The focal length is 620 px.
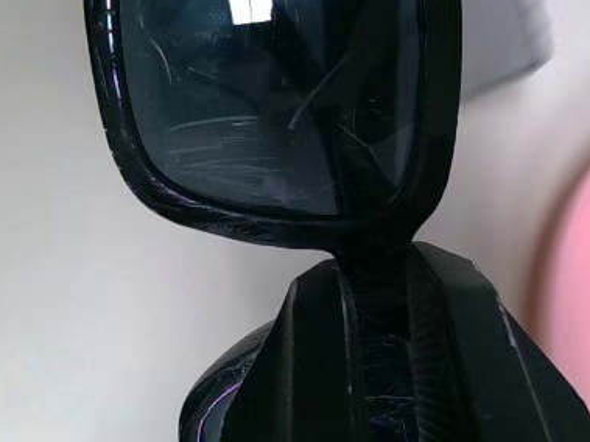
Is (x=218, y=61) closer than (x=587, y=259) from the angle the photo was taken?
Yes

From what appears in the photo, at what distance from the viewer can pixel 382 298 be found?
0.320 ft

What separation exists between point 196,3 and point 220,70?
0.40 inches

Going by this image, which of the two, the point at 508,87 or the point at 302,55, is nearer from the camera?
the point at 302,55

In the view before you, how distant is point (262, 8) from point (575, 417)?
0.069 meters

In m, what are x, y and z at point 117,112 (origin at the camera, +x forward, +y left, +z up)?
(0.094, 0.027, 0.016)

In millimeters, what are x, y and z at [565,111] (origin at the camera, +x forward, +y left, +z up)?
(253, -113, 46)

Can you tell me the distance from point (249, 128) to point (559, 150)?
0.174 metres

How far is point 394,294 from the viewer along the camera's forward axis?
9.8 centimetres

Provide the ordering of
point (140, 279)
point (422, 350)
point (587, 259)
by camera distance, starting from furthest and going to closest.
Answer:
point (587, 259) → point (140, 279) → point (422, 350)

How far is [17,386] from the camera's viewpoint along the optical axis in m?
0.169

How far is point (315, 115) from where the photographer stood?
0.309 feet

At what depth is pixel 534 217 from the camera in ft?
0.746

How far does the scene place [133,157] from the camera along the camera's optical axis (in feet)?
0.311

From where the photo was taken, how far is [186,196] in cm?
9.6

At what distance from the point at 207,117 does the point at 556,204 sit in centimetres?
18.0

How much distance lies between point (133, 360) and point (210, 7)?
119 mm

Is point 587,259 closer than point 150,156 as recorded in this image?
No

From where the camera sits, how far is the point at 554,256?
9.11 inches

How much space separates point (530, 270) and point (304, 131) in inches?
6.26

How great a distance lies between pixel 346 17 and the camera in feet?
0.299

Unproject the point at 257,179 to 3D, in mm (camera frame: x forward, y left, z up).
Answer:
(96, 6, 6)

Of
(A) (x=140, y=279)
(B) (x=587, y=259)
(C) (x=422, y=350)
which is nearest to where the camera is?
(C) (x=422, y=350)
